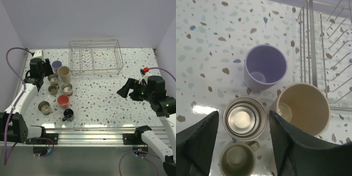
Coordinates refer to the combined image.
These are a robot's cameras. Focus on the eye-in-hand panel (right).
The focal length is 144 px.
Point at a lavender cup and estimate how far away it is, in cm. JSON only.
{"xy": [265, 66], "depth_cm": 32.8}
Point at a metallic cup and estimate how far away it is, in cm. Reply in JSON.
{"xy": [245, 118], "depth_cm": 32.7}
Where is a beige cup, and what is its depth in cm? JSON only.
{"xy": [303, 108], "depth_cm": 28.7}
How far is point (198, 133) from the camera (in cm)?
9.0
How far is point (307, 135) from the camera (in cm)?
8.2
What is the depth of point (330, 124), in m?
0.358
